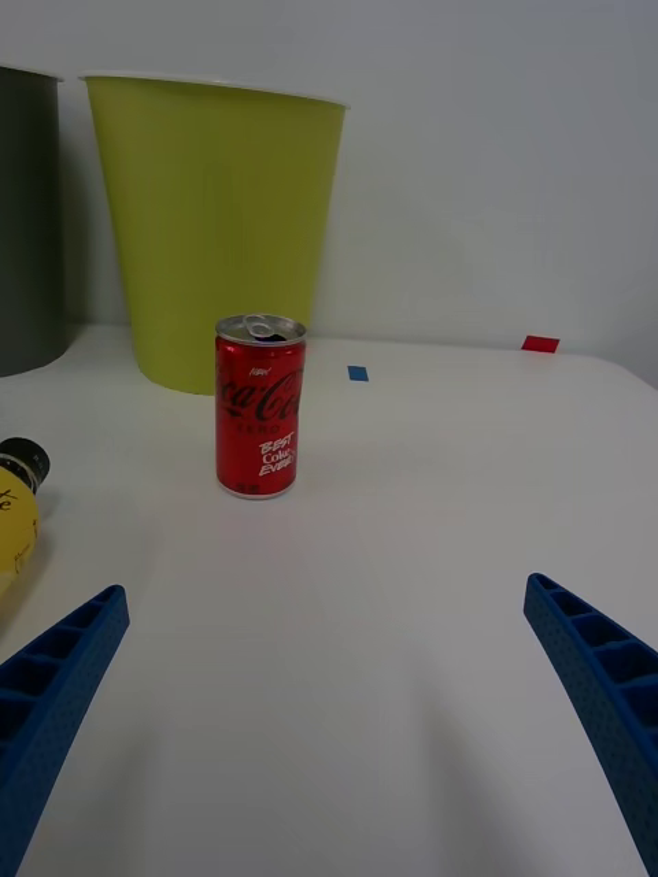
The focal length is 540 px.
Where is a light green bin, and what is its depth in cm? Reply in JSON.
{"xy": [211, 226], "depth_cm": 39.0}
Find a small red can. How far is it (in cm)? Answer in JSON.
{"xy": [261, 406], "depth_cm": 30.3}
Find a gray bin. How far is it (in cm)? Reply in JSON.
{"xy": [26, 221], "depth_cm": 42.6}
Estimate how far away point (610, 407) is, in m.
0.53
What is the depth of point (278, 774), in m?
0.19
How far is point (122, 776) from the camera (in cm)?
18.9
